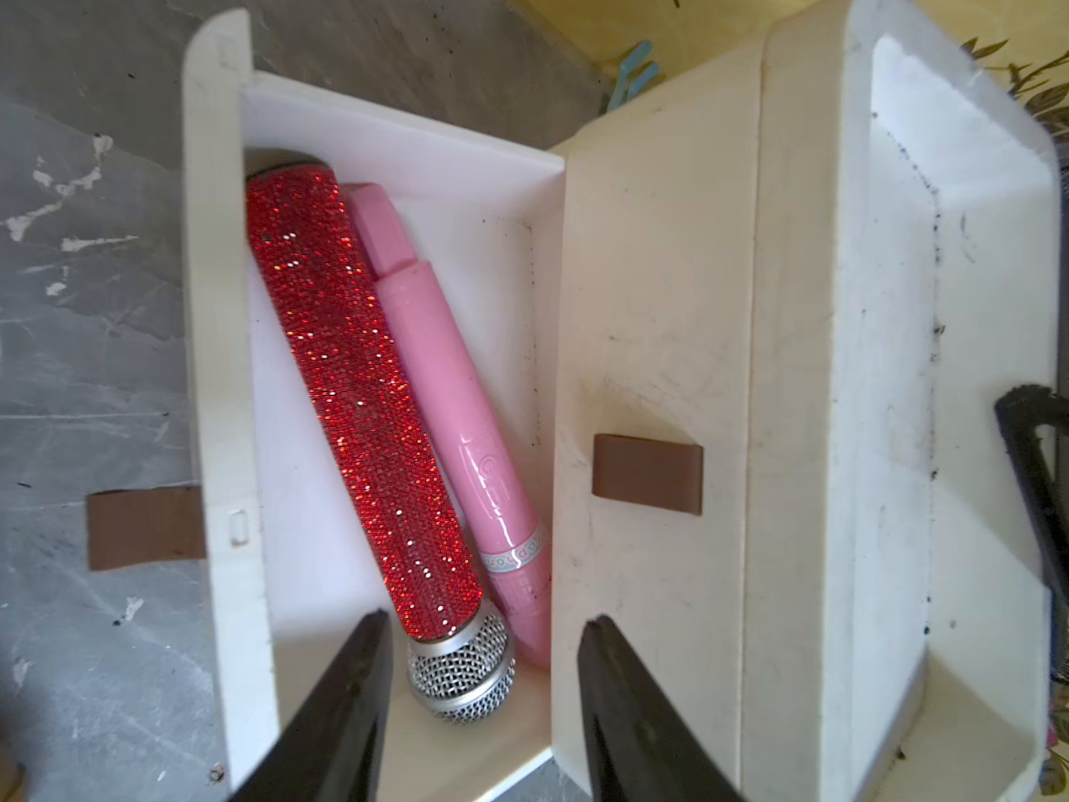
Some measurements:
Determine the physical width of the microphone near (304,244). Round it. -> 4 centimetres
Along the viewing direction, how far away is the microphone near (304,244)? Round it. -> 17 centimetres
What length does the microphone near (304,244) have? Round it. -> 22 centimetres
